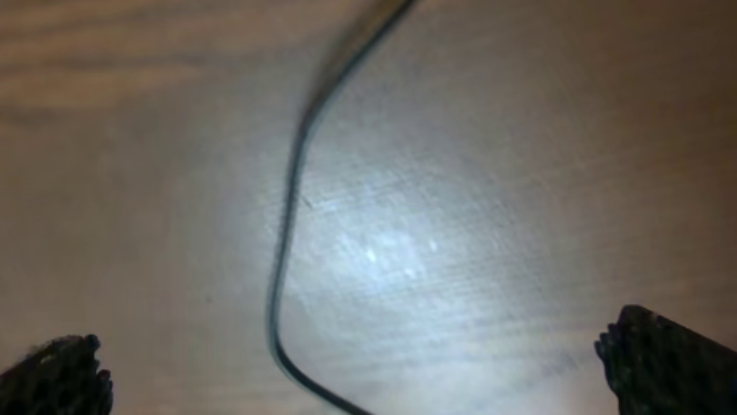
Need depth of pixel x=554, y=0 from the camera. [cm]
Estimated at 18.8 centimeters.

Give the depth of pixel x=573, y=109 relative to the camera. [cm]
The depth is 20.6 centimeters.

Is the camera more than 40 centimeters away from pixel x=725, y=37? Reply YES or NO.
NO

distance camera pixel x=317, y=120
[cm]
Maybe 20.9 centimeters.

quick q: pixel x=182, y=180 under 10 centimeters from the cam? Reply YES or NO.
NO

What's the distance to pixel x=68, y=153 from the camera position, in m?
Depth: 0.217 meters.

